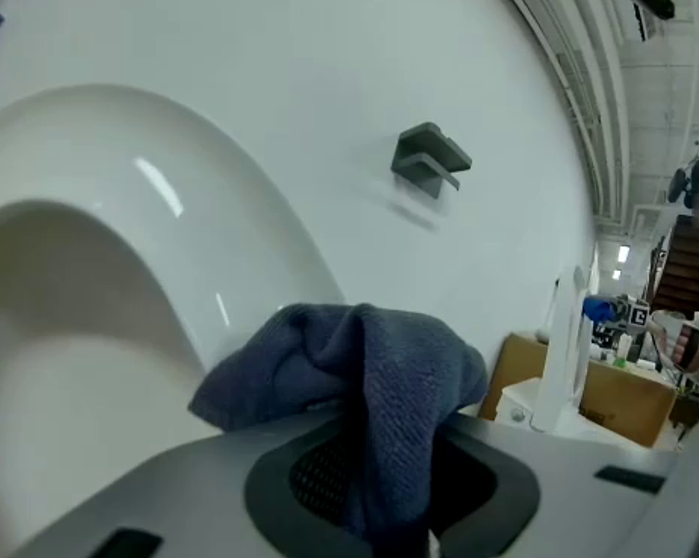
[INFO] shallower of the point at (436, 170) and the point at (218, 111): the point at (218, 111)
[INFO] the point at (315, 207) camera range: 41.2 cm
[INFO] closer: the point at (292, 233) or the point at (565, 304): the point at (292, 233)
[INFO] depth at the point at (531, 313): 110.3 cm
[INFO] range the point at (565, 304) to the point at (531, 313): 77.8 cm
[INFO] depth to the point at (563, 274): 53.5 cm
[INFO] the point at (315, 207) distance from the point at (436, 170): 26.3 cm
